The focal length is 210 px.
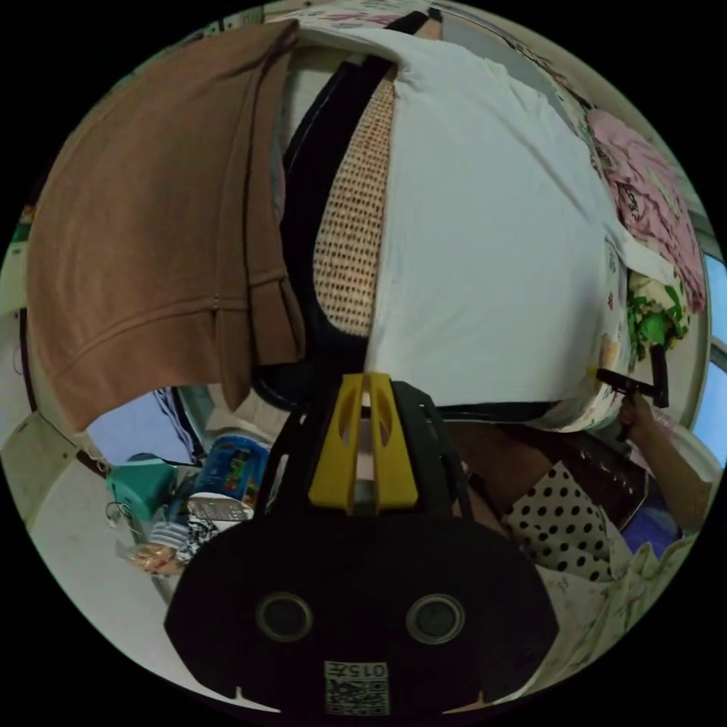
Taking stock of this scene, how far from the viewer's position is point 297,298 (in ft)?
0.70

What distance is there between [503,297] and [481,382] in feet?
0.44

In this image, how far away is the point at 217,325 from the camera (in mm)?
111

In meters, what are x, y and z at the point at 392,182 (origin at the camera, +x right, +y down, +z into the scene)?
(0.032, -0.221, 0.189)

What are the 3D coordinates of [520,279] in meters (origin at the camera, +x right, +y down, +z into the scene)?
(0.242, -0.144, 0.261)

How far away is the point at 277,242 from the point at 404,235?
0.16 m

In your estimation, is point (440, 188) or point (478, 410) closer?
point (440, 188)

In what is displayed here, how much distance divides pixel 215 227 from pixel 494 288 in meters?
0.32

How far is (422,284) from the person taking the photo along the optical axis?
0.24m

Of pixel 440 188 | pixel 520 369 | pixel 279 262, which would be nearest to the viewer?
pixel 279 262

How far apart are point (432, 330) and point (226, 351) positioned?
0.752 feet

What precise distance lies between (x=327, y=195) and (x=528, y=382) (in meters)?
0.44

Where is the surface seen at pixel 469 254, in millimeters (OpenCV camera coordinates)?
(137, -153, 236)

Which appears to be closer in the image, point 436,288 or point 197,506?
point 436,288

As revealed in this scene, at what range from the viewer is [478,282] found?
0.823 ft

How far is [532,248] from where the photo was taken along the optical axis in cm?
24.7

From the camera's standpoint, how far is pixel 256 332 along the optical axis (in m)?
0.14

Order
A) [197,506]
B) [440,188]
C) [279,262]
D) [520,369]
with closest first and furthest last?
1. [279,262]
2. [440,188]
3. [520,369]
4. [197,506]

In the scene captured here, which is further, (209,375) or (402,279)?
(402,279)

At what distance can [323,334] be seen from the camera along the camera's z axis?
23.4cm

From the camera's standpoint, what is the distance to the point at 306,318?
223 millimetres

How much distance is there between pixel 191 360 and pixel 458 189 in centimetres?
35.6

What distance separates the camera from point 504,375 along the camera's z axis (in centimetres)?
31.5
